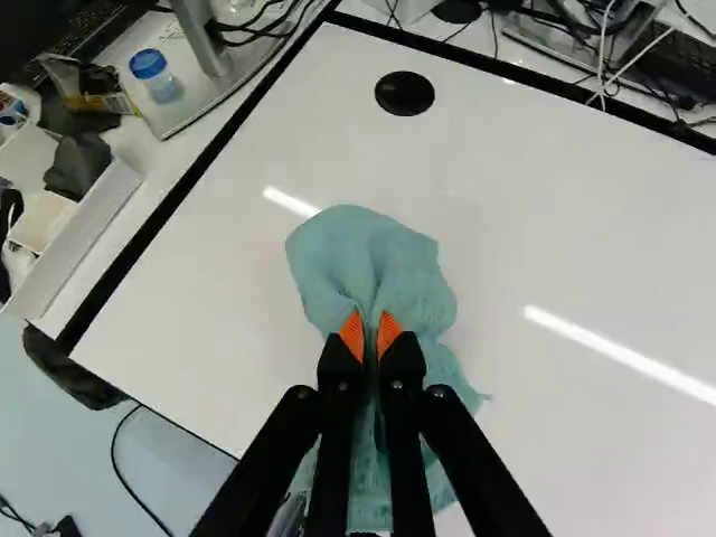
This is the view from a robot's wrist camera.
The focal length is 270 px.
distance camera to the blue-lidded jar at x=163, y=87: 44.3 cm
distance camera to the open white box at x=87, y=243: 36.5 cm
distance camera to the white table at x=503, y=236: 32.1 cm
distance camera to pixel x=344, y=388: 12.2 cm
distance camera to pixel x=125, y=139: 43.4 cm
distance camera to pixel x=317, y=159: 35.8 cm
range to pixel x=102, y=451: 92.9 cm
